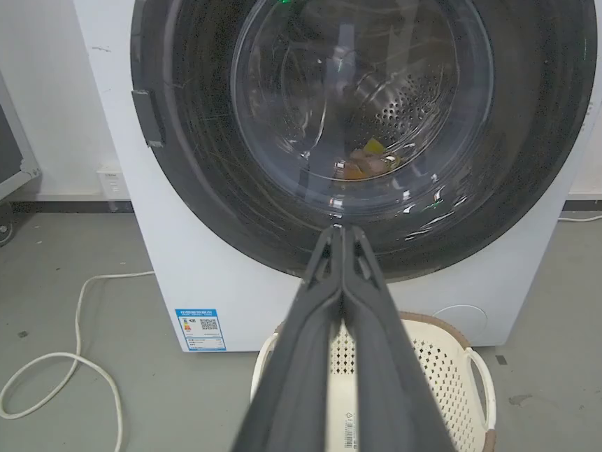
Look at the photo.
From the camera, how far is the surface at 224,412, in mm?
593
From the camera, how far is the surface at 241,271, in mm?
546
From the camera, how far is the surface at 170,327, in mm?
758
